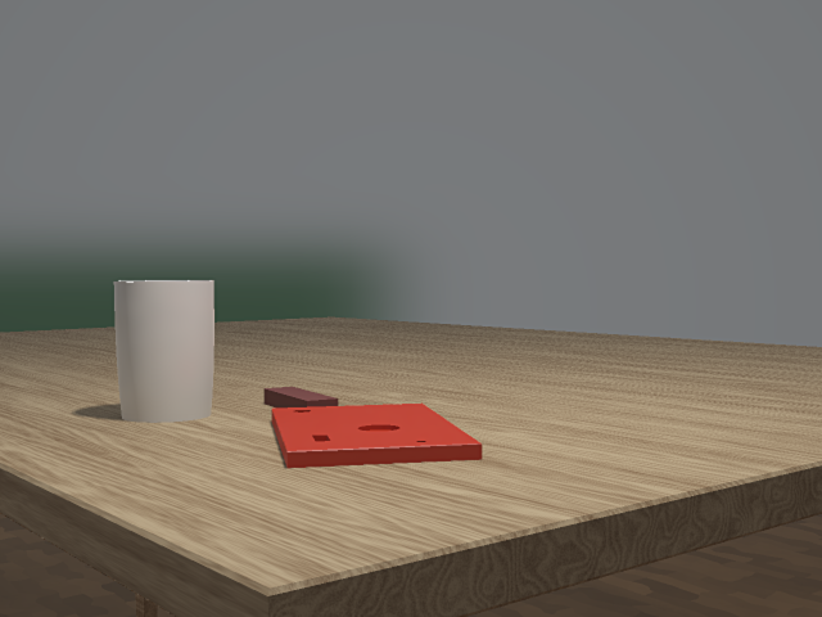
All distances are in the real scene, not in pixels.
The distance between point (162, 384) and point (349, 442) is 0.203 m.
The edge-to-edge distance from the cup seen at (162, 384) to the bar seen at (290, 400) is 0.052 m.
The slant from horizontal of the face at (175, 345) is 88°.
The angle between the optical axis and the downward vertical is 88°.
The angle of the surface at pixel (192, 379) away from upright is 3°.
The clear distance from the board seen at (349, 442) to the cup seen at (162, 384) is 0.055 m.
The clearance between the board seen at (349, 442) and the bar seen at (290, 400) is 0.009 m.
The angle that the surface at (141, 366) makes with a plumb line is 3°.
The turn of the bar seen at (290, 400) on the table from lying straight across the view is 62°.
